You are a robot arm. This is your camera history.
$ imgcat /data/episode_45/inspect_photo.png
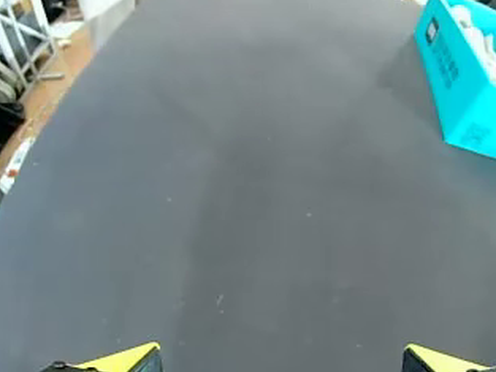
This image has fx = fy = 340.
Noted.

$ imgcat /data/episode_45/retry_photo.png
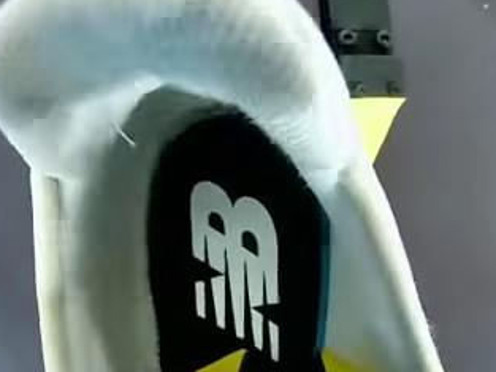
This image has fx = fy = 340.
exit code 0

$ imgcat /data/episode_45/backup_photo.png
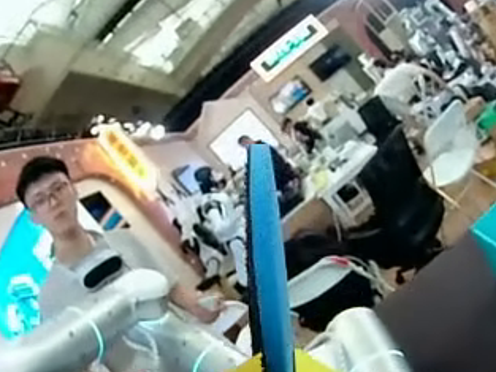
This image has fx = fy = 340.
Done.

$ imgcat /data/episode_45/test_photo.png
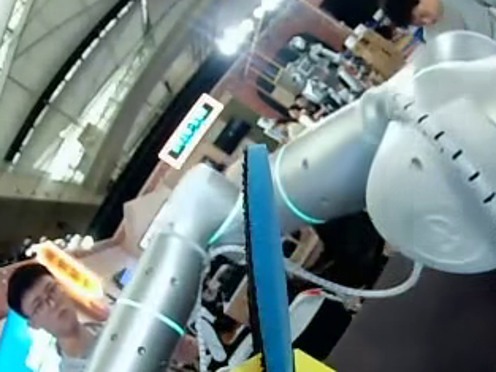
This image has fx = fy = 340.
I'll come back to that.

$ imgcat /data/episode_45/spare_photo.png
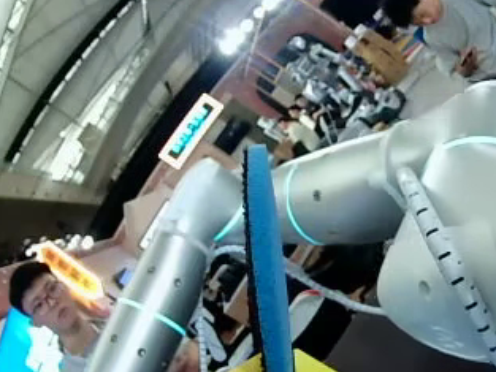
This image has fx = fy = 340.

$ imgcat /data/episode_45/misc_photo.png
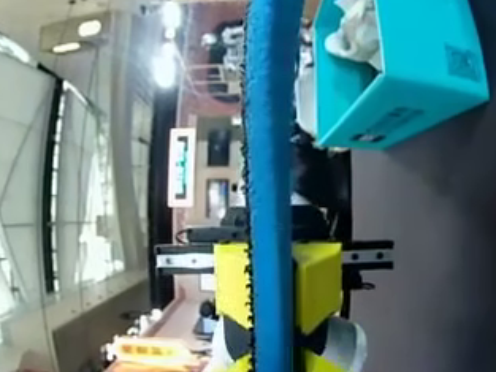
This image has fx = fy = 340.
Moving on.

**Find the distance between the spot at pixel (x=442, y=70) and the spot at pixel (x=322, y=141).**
31.9cm.

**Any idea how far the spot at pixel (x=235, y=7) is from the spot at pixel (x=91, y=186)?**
443.6cm.

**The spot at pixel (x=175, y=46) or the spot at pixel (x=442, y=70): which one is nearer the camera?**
The spot at pixel (x=442, y=70).

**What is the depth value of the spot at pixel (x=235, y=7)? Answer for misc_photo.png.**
561.8cm.

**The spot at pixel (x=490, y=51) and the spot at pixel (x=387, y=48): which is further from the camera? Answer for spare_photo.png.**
The spot at pixel (x=387, y=48).

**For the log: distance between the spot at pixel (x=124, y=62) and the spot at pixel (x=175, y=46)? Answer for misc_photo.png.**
111.2cm.

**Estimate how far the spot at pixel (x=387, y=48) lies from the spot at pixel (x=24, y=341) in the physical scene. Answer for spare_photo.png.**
568.8cm.

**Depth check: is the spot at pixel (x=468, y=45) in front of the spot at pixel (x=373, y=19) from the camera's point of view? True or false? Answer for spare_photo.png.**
True.

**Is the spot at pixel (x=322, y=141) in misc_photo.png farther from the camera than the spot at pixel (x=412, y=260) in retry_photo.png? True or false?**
True.

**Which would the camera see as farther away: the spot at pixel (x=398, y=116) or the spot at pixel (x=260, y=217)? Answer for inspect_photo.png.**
The spot at pixel (x=398, y=116).

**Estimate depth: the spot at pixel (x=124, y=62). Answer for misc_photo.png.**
638.4cm.

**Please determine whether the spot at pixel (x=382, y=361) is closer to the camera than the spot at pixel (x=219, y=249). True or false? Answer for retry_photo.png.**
True.

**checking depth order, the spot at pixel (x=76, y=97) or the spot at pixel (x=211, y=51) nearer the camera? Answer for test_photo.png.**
The spot at pixel (x=76, y=97).

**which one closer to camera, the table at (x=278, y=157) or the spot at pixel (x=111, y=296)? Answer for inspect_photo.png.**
The spot at pixel (x=111, y=296).

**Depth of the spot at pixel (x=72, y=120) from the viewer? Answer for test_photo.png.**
567.5cm.

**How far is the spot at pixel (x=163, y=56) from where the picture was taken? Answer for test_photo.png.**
613.4cm.

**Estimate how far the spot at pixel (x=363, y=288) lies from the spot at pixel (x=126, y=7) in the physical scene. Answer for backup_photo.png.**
562.4cm.

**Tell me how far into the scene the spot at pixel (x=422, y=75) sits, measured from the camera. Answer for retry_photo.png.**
14.6cm.

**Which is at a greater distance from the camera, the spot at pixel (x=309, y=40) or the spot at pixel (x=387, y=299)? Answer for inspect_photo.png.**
The spot at pixel (x=309, y=40).

